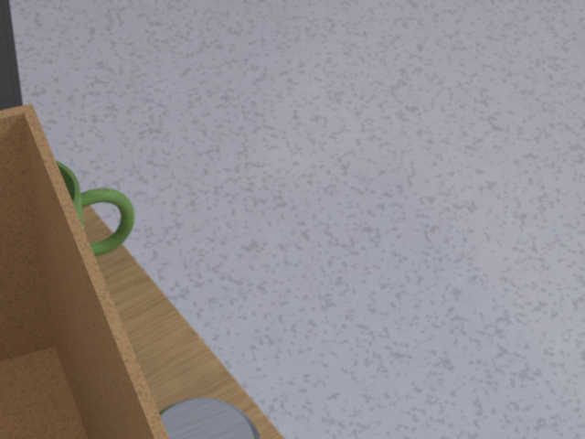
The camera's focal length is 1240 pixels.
Q1. camera to pixel (388, 412) distance pls
[feet]
A1. 6.3

Q2. camera to pixel (570, 380) distance pls
[feet]
A2. 6.5

Q3. camera to pixel (212, 403) distance pls
[feet]
A3. 2.2

Q4. camera to pixel (38, 266) distance pls
[feet]
A4. 2.6

Q5. camera to pixel (260, 132) distance pls
[feet]
A5. 7.7

Q6. camera to pixel (345, 68) distance pls
[feet]
A6. 8.1

Q7. dist pixel (570, 380) to pixel (94, 417) in feet?
A7. 4.5

Q8. How far is pixel (94, 417) from me, looking through this camera in feet?
A8. 2.4

